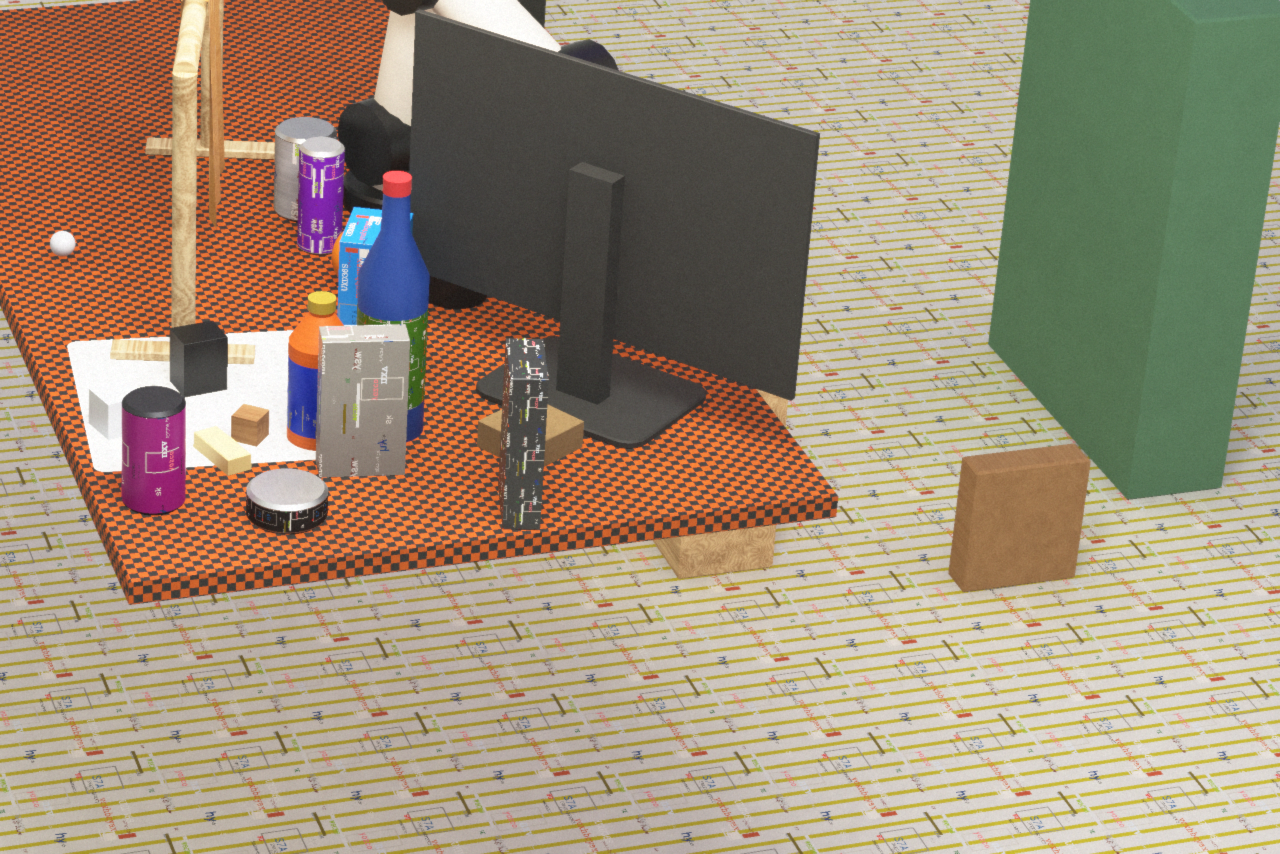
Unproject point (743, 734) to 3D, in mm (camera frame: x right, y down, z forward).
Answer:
(141, 419, 5111)

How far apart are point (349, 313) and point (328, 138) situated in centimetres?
33.0

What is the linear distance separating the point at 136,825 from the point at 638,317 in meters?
1.165

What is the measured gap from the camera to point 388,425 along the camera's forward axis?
13.011 ft

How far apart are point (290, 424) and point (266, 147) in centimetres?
73.2

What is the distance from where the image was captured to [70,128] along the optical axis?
4.715 metres

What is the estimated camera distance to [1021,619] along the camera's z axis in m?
5.422

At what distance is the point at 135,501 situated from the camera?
388.3 centimetres

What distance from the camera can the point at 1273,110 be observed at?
5486 mm

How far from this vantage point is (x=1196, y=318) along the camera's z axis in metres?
5.622

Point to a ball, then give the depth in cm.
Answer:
(62, 243), 438.2 cm

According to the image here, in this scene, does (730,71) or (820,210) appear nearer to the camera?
(820,210)

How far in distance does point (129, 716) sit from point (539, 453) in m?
1.368

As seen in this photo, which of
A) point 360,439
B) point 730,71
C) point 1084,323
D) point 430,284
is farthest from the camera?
point 730,71

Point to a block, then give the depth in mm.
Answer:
[222, 450], 3979 mm

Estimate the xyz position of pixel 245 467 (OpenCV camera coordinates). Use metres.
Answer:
(-0.419, 0.043, 3.981)

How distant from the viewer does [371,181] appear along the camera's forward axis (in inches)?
177.61

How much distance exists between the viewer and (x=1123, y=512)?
5.716 meters

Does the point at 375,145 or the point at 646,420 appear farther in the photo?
the point at 375,145
